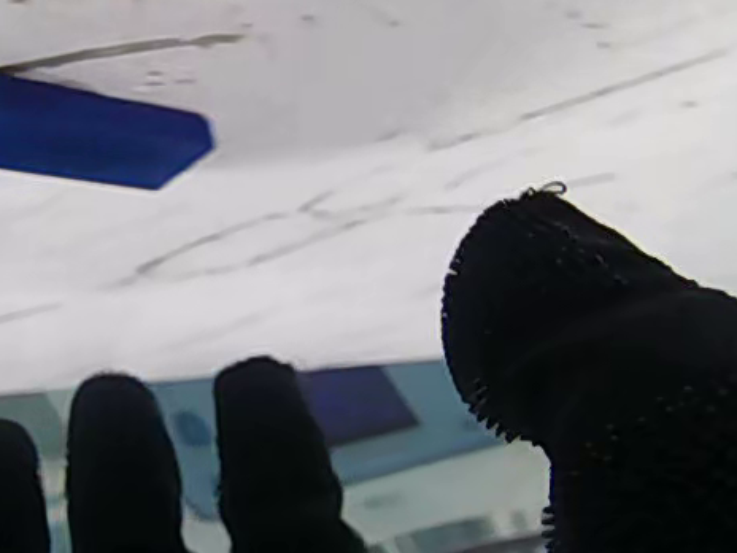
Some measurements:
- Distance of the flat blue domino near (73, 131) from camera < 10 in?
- yes
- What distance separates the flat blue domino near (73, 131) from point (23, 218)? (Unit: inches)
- 1.9 in
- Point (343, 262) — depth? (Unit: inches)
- 9.8 in
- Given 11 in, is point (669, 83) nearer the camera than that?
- yes
